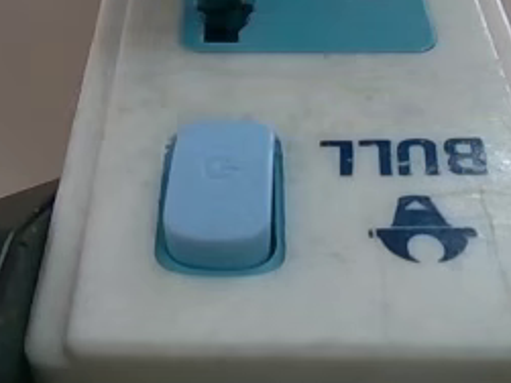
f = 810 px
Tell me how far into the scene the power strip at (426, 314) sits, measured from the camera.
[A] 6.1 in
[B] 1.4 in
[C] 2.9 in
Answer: C
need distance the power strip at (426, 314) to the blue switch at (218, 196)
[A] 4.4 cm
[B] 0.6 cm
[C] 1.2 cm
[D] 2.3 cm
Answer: D
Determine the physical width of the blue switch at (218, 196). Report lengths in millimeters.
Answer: 11 mm
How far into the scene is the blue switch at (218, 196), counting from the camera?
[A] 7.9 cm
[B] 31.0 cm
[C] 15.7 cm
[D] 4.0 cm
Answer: A
